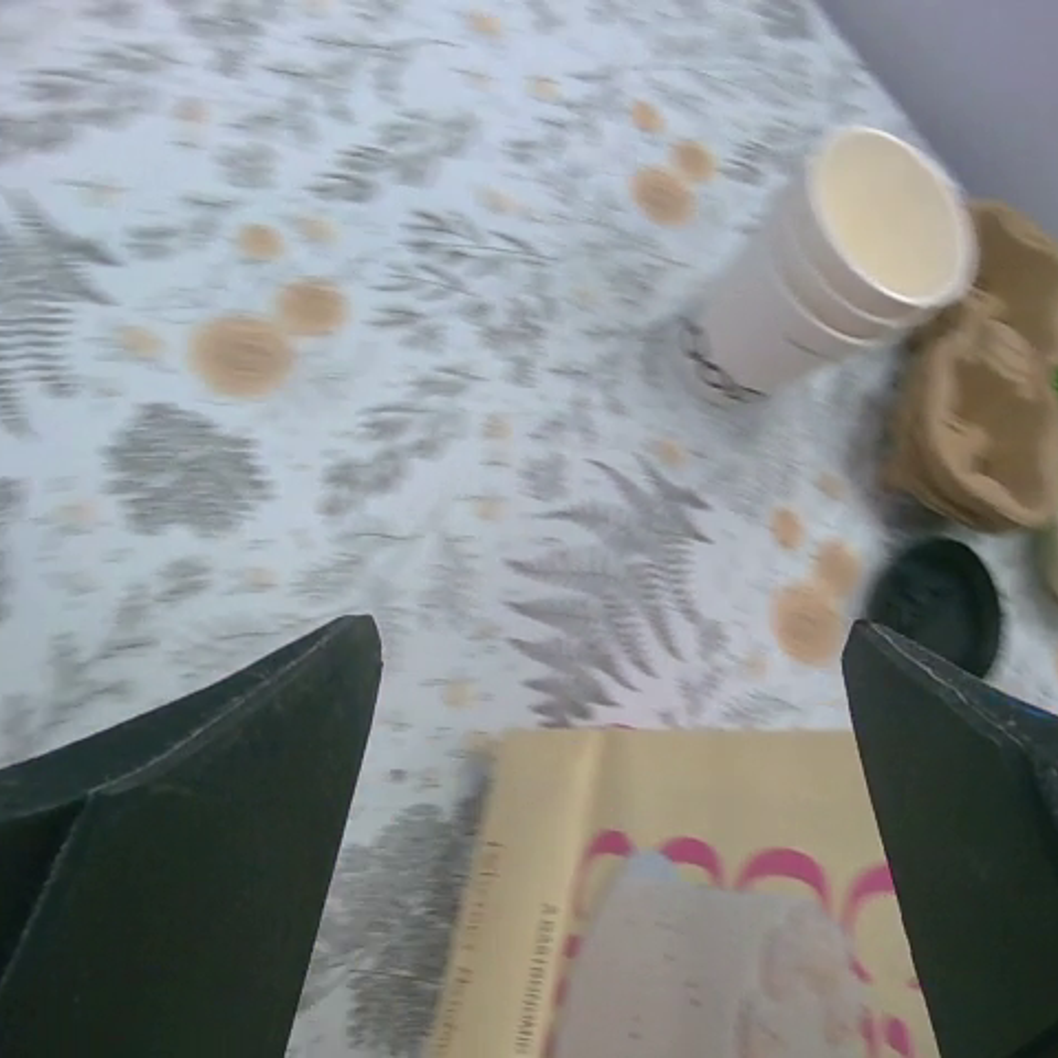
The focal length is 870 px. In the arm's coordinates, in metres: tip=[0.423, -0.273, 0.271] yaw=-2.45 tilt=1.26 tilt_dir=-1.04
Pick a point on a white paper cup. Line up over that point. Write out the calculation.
White paper cup: pixel (880, 219)
Spot straight below the gripper: (353, 760)
Gap right in the picture ≈ 0.176 m
Gap up in the picture ≈ 0.228 m
Picture right, in the arm's axes = (cos(yaw), sin(yaw)) = (cos(-2.45), sin(-2.45)) = (-0.770, -0.638)
Picture up, in the arm's axes = (-sin(yaw), cos(yaw)) = (0.638, -0.770)
Move = gap right × picture right + gap up × picture up = 0.176 × (-0.770, -0.638) + 0.228 × (0.638, -0.770) = (0.010, -0.288) m
Target = tip + move = (0.423, -0.273) + (0.010, -0.288) = (0.433, -0.561) m
Length of the move = √(0.010² + (-0.288)²) = 0.288 m
Lined up to begin with (within 0.02 m)? 0.288 ≥ 0.02, so no
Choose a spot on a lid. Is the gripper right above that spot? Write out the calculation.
Lid: pixel (933, 596)
Spot straight below the gripper: (353, 760)
Gap right in the picture ≈ 0.317 m
Gap up in the picture ≈ 0.107 m
Picture right, in the arm's axes = (cos(yaw), sin(yaw)) = (cos(-2.45), sin(-2.45)) = (-0.770, -0.638)
Picture up, in the arm's axes = (-sin(yaw), cos(yaw)) = (0.638, -0.770)
Move = gap right × picture right + gap up × picture up = 0.317 × (-0.770, -0.638) + 0.107 × (0.638, -0.770) = (-0.176, -0.285) m
Target = tip + move = (0.423, -0.273) + (-0.176, -0.285) = (0.247, -0.558) m
Length of the move = √((-0.176)² + (-0.285)²) = 0.335 m
Lined up (within 0.02 m)? 0.335 ≥ 0.02, so no
